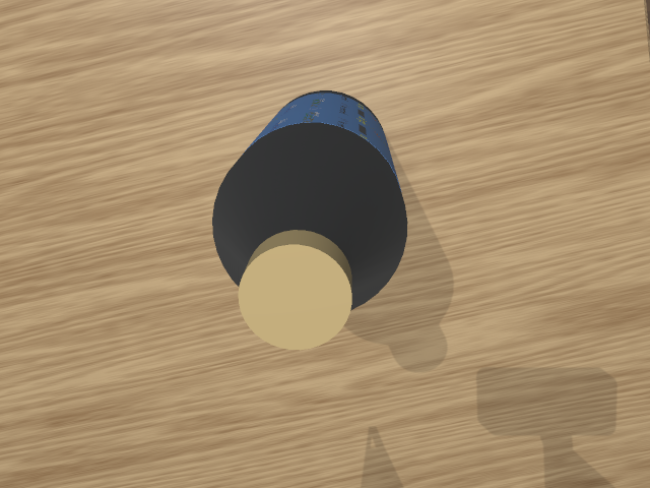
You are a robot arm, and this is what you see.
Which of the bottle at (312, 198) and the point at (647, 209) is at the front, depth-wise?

bottle at (312, 198)

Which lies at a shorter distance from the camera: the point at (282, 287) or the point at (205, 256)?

point at (282, 287)

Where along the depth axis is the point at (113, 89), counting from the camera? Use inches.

14.7

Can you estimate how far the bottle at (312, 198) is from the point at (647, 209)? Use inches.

10.2

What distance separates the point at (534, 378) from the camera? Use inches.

16.4

